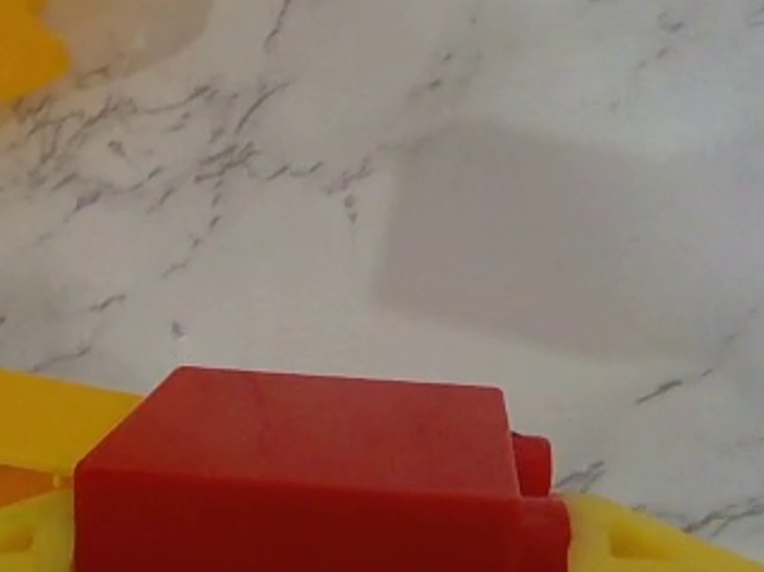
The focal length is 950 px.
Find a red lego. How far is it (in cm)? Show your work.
Position in the image: (307, 527)
Edges: (75, 562), (566, 562)
Size in pixels = 566 − 75 = 491 px
Physical size ≈ 3.9 cm
Distance = focal length × physical size ÷ size in pixels = 950 × 3.9 ÷ 491 = 7.5 cm
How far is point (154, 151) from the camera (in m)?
0.203
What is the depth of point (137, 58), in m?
0.205
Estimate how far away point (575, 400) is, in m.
0.178
